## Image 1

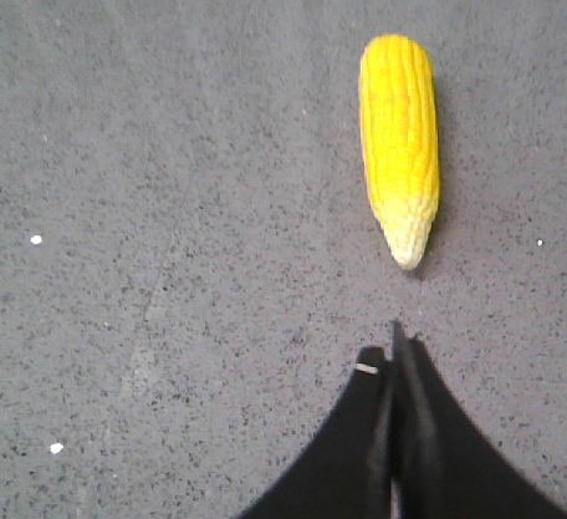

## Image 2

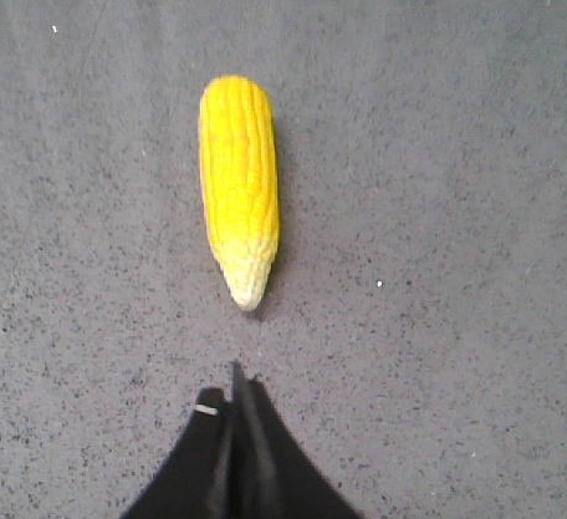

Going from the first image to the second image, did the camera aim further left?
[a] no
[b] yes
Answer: a
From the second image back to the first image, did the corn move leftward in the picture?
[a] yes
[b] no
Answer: b
